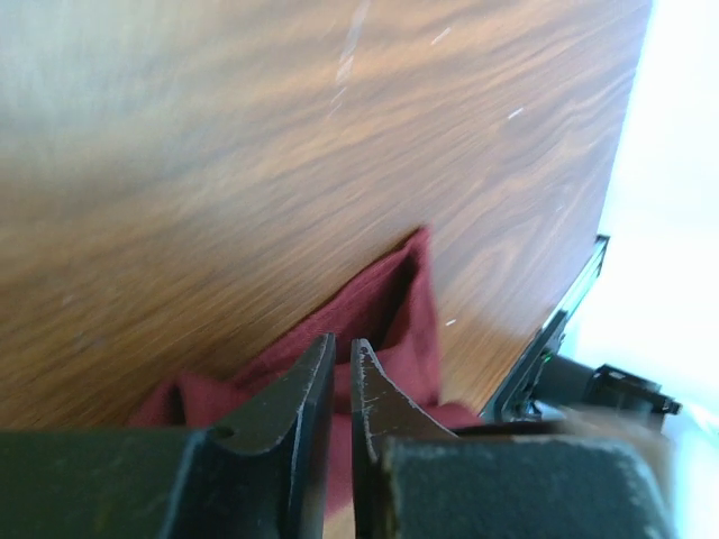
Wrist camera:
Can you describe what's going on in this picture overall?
A dark two-fingered gripper is positioned over a crumpled dark red cloth on a brown wood-grain table. The table has a few pale marks or reflections on it, and its edge runs diagonally along the right side. Beyond the edge are a bright white area and a blurry piece of black equipment.
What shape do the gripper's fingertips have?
Narrow and tapered
How far is the napkin at (x=410, y=309) from me, looking through this camera? Report lengths in inches. Just the number.
9.0
Distance of pixel (x=495, y=229) from camera < 30 inches?
Yes.
Give me the depth of pixel (x=362, y=295). Report lengths in inches. Just the number.
7.9
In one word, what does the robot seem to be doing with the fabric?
Grasping
does the camera sit more than 9 inches from pixel (x=371, y=368)
No.
